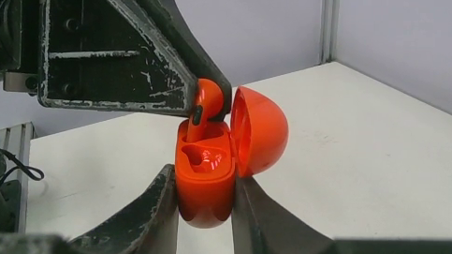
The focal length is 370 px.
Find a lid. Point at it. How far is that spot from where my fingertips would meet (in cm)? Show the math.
Where the fingertips would meet: pixel (206, 173), depth ≈ 14.9 cm
Lid: pixel (259, 123), depth ≈ 11.9 cm
Forward = object depth - fingertip depth = 11.9 - 14.9 = -3.0 cm
Right of the fingertips ≈ 1.8 cm
Down from the fingertips ≈ -2.0 cm
Total distance = sqrt(forward^2 + right^2 + down^2) = sqrt((-3.0)^2 + 1.8^2 + (-2.0)^2) = 4.0 cm
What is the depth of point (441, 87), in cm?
66.5
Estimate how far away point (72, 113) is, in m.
0.781
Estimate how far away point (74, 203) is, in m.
0.519
